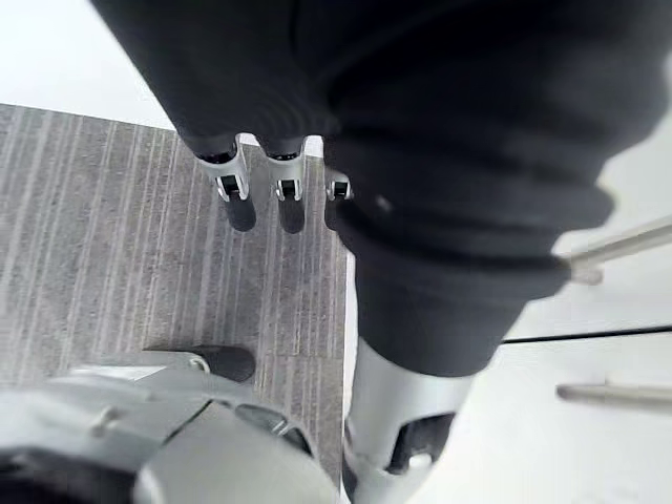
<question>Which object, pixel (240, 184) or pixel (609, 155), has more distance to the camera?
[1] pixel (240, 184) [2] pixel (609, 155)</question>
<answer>1</answer>
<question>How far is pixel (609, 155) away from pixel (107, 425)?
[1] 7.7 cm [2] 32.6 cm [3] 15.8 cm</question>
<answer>3</answer>
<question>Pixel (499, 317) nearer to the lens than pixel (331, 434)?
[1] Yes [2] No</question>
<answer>1</answer>
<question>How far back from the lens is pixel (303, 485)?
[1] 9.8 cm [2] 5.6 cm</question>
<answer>1</answer>
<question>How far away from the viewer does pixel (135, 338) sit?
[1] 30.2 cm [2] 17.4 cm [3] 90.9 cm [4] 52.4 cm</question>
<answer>4</answer>
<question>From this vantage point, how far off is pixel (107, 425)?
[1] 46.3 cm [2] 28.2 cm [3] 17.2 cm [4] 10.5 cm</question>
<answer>4</answer>
